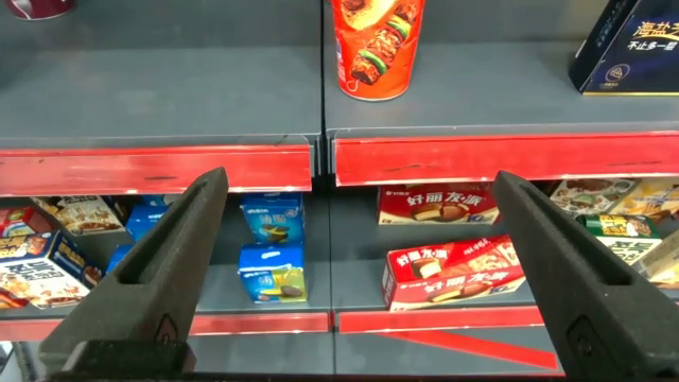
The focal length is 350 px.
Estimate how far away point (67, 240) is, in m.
0.551
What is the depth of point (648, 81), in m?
0.298
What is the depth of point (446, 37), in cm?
37.4
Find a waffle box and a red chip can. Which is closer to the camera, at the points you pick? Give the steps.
Waffle box: at (50, 276), depth ≈ 54.3 cm
Red chip can: at (378, 24), depth ≈ 26.0 cm
Comparison: 26.0 < 54.3
Closer: red chip can
